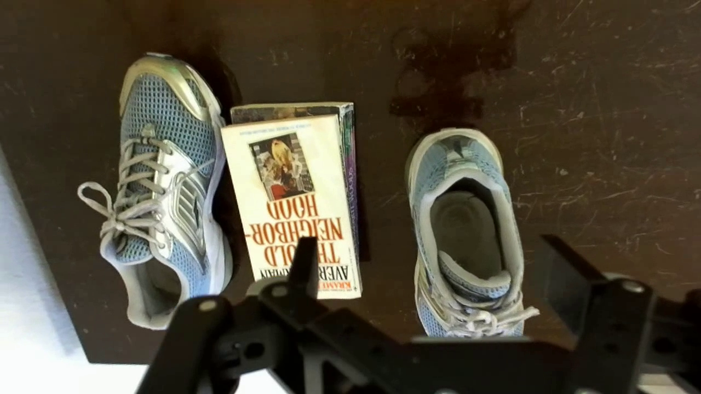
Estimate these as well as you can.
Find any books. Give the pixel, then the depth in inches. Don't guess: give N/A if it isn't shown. (295, 219), 15.2 inches
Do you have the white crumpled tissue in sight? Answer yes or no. no
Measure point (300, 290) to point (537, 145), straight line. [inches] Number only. 12.8
